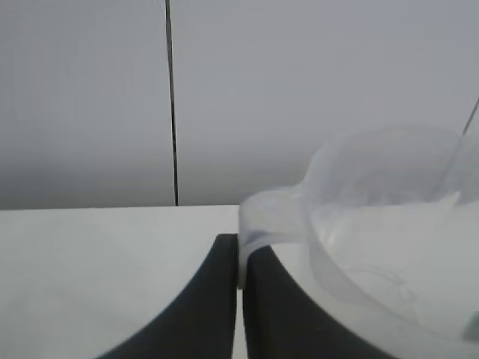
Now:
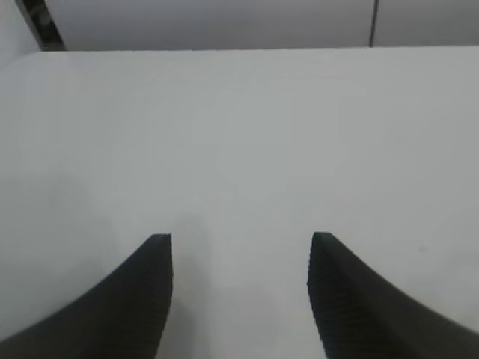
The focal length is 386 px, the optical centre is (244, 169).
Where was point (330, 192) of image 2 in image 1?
out of view
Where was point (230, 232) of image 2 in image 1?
out of view
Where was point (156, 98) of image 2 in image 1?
out of view
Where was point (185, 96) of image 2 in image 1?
out of view
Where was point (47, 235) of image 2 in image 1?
out of view
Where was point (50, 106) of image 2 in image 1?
out of view
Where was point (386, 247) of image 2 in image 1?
out of view
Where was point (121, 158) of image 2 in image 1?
out of view
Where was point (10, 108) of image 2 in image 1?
out of view
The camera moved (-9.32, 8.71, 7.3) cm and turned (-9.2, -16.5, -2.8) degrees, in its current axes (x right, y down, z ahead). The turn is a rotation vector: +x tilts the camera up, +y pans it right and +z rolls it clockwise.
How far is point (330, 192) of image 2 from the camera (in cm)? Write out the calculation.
Match in image 1: out of view, so can't triangulate
Depth by eye ≈ 27.2 cm
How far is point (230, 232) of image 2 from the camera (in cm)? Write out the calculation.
Match in image 1: out of view, so can't triangulate
Depth by eye ≈ 25.5 cm
